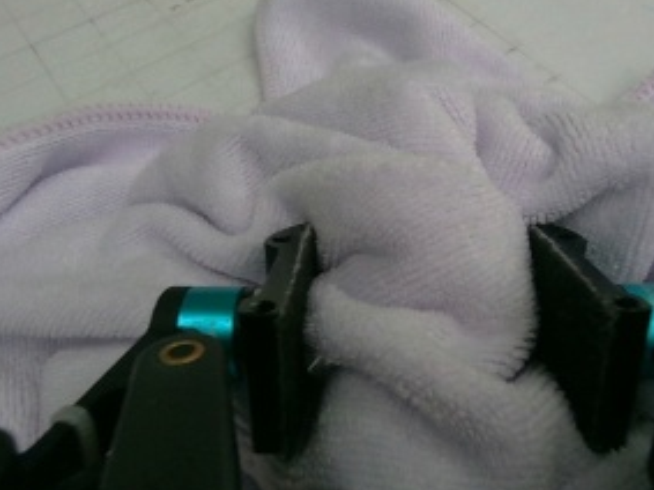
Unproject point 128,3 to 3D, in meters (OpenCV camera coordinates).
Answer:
(-0.079, -0.097, 0.207)

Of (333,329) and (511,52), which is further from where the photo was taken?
(511,52)

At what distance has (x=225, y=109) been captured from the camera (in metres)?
0.173

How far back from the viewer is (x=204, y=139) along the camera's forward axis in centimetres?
12.6

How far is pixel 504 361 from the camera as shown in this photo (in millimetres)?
85

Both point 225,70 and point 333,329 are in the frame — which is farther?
point 225,70

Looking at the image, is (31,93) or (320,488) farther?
(31,93)

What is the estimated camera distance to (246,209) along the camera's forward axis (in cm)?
11.8

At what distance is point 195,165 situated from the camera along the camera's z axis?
0.409 feet

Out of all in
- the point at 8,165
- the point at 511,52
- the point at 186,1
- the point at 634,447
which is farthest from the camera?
the point at 186,1

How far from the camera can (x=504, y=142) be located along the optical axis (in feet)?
0.331

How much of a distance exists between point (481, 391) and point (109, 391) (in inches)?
2.15

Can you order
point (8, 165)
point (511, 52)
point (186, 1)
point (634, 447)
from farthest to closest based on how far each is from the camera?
1. point (186, 1)
2. point (511, 52)
3. point (8, 165)
4. point (634, 447)

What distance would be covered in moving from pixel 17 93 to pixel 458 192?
0.169 metres

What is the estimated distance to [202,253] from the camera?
11.8cm

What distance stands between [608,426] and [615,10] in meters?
0.180

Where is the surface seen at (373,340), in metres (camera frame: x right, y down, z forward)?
(0.008, 0.016, 0.084)

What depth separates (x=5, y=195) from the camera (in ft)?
0.450

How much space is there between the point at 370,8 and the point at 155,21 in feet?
0.287

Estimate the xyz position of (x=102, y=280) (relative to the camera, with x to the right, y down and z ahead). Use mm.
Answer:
(-48, 8, 113)

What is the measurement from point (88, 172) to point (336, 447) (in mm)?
112

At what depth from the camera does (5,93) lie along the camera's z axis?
0.608ft

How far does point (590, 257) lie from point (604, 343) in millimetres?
29
